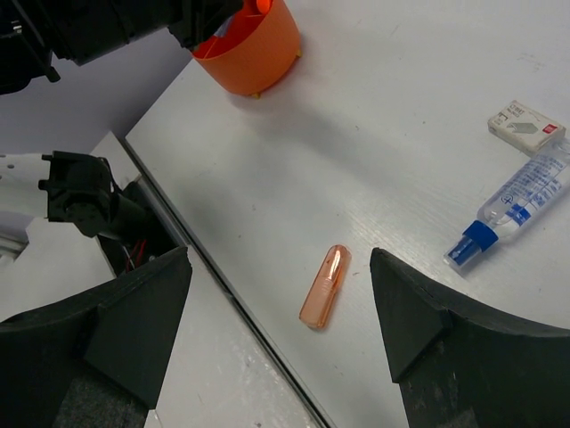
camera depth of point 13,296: 64.1 centimetres
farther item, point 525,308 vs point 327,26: Point 327,26
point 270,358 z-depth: 34.7 centimetres
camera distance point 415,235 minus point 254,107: -19.8 centimetres
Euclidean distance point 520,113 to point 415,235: 14.4 centimetres
